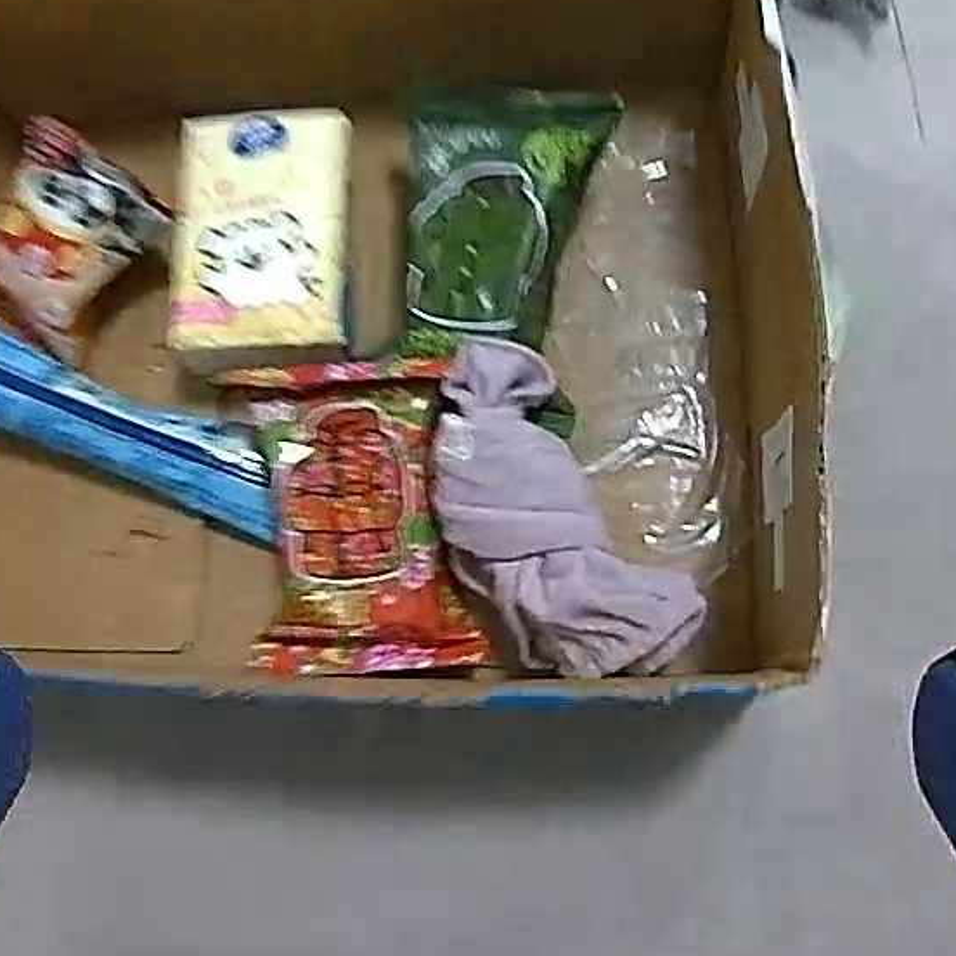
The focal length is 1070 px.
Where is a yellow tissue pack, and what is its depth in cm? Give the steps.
Pixel: (262, 231)
Edges: (171, 244), (349, 240)
Apparent size = √((349 − 171)² + (244 − 240)²) = 178 px
Physical size ≈ 6.9 cm
Depth = focal length × physical size / apparent size = 1070 × 6.9 / 178 = 41.5 cm
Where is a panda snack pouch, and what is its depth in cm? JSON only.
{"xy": [63, 231], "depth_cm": 39.4}
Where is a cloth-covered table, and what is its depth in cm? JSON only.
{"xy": [478, 906], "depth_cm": 33.3}
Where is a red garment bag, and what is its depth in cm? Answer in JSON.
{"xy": [366, 534], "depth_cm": 35.9}
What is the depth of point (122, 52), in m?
0.42
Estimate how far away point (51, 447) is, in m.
0.42
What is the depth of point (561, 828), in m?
0.34
